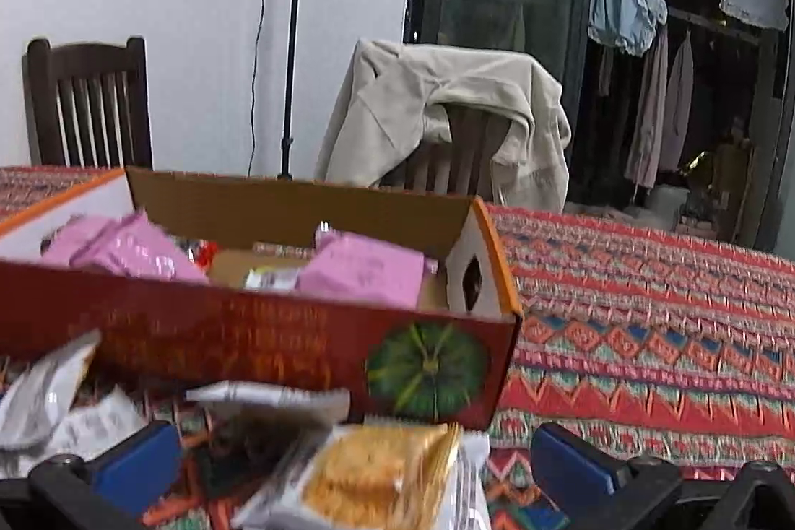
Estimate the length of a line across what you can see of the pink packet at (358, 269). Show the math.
Actual span ~ 6.0 cm
Edges: (312, 259), (421, 284)
Span in the image = sqrt((421 - 312)**2 + (284 - 259)**2) = 112 px
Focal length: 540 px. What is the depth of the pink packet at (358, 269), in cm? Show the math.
Distance from the camera = focal length * actual span / span in the image = 540 * 6.0 / 112 = 28.9 cm
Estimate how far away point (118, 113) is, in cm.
110.1
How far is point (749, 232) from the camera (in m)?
2.873
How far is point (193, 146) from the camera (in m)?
1.507
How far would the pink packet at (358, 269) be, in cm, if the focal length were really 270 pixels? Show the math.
Distance from the camera = focal length * actual span / span in the image = 270 * 6.0 / 112 = 14.5 cm
